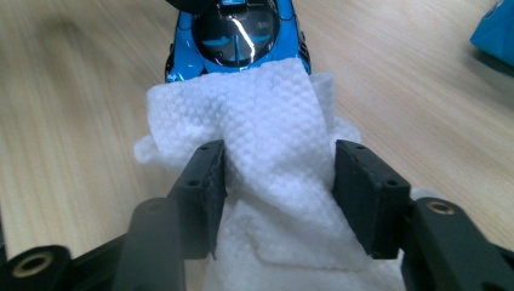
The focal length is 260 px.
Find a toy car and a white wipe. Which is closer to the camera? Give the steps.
Toy car: pixel (243, 34), depth ≈ 12.4 cm
White wipe: pixel (290, 249), depth ≈ 8.4 cm
Depths: 8.4 < 12.4
Closer to the camera: white wipe
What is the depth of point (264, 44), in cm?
12.4
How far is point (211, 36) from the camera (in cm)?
12.4
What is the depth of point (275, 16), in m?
0.13
